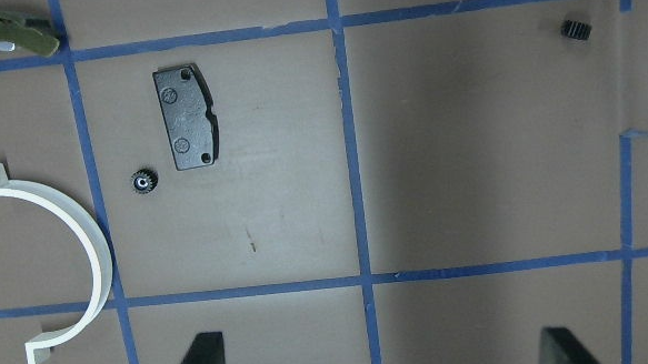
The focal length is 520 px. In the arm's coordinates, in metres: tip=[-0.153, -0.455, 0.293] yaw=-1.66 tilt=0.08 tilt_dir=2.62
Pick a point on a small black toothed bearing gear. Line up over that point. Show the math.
Small black toothed bearing gear: at (143, 180)
Where the gripper would land: (365, 156)
Error right in the image ≈ -0.202 m
Error up in the image ≈ -0.018 m
Image right, in the arm's axes = (cos(yaw), sin(yaw)) = (cos(-1.66), sin(-1.66)) = (-0.089, -0.996)
Image up, in the arm's axes = (-sin(yaw), cos(yaw)) = (0.996, -0.089)
Move = error right × image right + error up × image up = -0.202 × (-0.089, -0.996) + (-0.018) × (0.996, -0.089) = (0.000, 0.203) m
Goal = tip + move = (-0.153, -0.455) + (0.000, 0.203) = (-0.153, -0.252) m
Distance to move = √(0.000² + 0.203²) = 0.203 m
Lined up before the move (within 0.02 m)? 0.203 ≥ 0.02, so no
